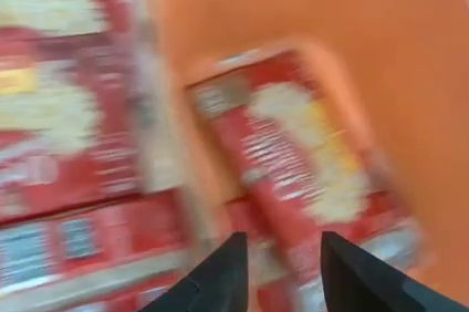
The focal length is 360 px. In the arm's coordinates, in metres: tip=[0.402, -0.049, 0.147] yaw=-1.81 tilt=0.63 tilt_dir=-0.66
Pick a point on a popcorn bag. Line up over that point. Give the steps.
Popcorn bag: pixel (19, 154)
Where the gripper would land: (207, 251)
Gap right in the picture ≈ -0.126 m
Gap up in the picture ≈ 0.061 m
Picture right, in the arm's axes = (cos(yaw), sin(yaw)) = (cos(-1.81), sin(-1.81)) = (-0.237, -0.972)
Picture up, in the arm's axes = (-sin(yaw), cos(yaw)) = (0.972, -0.237)
Move = gap right * picture right + gap up * picture up = -0.126 * (-0.237, -0.972) + 0.061 * (0.972, -0.237) = (0.089, 0.108) m
Target = tip + move = (0.402, -0.049) + (0.089, 0.108) = (0.491, 0.059) m
Distance to move = sqrt(0.089^2 + 0.108^2) = 0.140 m
Lined up to begin with (within 0.02 m)? 0.140 >= 0.02, so no
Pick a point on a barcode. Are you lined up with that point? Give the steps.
Barcode: pixel (77, 242)
Where the gripper would land: (207, 251)
Gap right in the picture ≈ -0.084 m
Gap up in the picture ≈ 0.004 m
Picture right, in the arm's axes = (cos(yaw), sin(yaw)) = (cos(-1.81), sin(-1.81)) = (-0.237, -0.972)
Picture up, in the arm's axes = (-sin(yaw), cos(yaw)) = (0.972, -0.237)
Move = gap right * picture right + gap up * picture up = -0.084 * (-0.237, -0.972) + 0.004 * (0.972, -0.237) = (0.024, 0.081) m
Target = tip + move = (0.402, -0.049) + (0.024, 0.081) = (0.426, 0.032) m
Distance to move = sqrt(0.024^2 + 0.081^2) = 0.084 m
Lined up (within 0.02 m)? 0.084 >= 0.02, so no
